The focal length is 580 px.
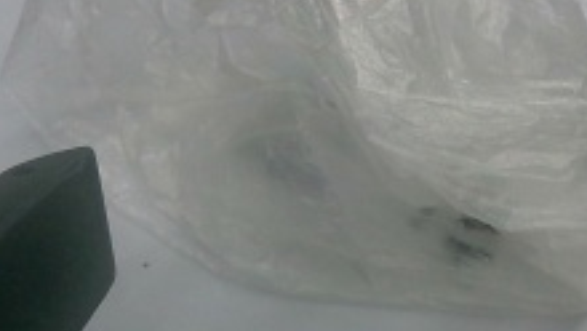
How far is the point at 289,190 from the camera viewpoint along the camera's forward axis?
0.155 m

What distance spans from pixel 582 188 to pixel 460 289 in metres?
0.061

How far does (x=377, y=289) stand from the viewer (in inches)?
5.95

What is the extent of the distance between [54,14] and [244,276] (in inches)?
3.28

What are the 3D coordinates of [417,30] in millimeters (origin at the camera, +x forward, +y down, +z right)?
(100, -23, 22)

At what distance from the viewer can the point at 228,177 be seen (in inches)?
6.20

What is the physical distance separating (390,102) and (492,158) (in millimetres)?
19

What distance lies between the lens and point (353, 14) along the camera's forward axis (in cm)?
9.8

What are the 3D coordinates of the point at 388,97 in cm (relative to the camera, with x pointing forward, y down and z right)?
(9.3, -1.1, 1.6)

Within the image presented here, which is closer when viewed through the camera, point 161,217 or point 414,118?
point 414,118

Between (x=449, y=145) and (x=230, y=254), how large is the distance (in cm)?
8.1

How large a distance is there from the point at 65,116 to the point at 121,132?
0.061ft

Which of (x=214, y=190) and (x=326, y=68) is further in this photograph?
(x=214, y=190)

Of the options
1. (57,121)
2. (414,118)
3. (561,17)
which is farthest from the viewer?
(57,121)

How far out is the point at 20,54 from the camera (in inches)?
6.54

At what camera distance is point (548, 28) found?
110 millimetres

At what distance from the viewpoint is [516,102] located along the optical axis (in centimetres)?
9.4

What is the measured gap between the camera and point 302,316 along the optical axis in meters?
0.148

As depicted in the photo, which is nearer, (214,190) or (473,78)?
(473,78)

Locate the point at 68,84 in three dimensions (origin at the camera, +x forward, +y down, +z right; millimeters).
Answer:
(168, -22, -62)

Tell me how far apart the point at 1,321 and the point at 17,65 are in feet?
0.394

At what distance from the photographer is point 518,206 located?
0.307 feet

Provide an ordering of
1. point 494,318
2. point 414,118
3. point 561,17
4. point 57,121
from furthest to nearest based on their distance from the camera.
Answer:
point 57,121 > point 494,318 > point 561,17 > point 414,118
